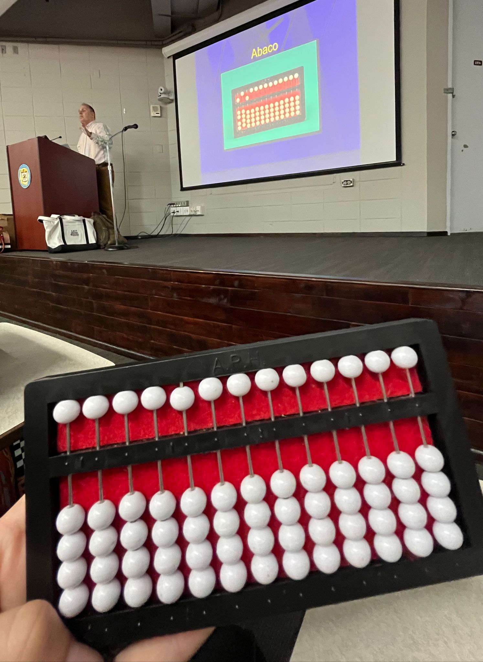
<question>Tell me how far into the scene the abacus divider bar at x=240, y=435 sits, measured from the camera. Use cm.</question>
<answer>19.3 cm</answer>
